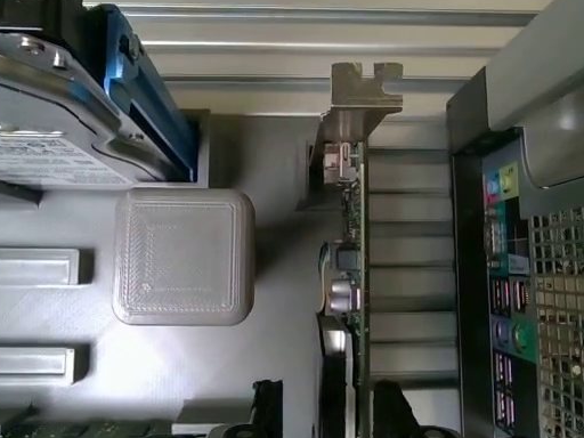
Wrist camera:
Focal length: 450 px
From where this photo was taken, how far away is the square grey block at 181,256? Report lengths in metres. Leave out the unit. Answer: 0.091
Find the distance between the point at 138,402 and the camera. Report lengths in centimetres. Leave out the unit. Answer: 22.2
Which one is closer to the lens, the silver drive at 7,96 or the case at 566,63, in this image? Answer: silver drive
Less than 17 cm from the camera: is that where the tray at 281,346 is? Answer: No.
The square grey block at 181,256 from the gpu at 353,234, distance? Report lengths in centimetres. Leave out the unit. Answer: 9.1
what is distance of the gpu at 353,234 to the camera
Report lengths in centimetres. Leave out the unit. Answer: 17.0
